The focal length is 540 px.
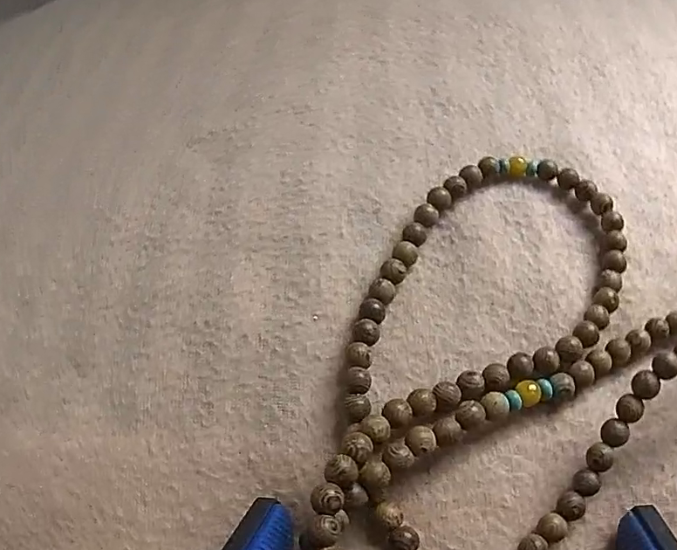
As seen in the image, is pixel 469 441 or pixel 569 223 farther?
pixel 569 223

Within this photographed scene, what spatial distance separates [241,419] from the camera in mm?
124

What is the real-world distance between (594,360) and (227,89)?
154 millimetres

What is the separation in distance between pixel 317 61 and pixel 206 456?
14.3 centimetres

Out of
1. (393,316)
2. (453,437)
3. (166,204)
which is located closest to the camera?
(453,437)

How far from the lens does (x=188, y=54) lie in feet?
0.676

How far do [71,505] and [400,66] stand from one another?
0.569 ft

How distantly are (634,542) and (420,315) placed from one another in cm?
7.4

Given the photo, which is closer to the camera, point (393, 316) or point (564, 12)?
point (393, 316)

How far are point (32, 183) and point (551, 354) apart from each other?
18.7cm

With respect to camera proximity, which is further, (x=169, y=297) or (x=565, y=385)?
(x=169, y=297)

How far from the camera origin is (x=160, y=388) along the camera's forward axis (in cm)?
13.1

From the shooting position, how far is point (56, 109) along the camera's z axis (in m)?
0.202

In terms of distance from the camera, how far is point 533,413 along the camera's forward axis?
11.6 cm

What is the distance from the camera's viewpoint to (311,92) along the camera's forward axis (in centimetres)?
18.2

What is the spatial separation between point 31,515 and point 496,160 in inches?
6.44

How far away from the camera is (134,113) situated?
190 mm

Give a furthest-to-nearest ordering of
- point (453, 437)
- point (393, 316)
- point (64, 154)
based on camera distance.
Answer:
point (64, 154) → point (393, 316) → point (453, 437)

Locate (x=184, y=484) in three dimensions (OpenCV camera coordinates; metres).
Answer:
(-0.038, 0.047, 0.117)

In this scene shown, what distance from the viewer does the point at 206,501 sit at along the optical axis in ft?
0.377

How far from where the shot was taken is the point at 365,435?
112 millimetres

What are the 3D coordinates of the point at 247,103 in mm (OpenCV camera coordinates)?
(-34, -61, 183)

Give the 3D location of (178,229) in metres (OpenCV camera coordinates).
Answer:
(-0.048, -0.015, 0.156)
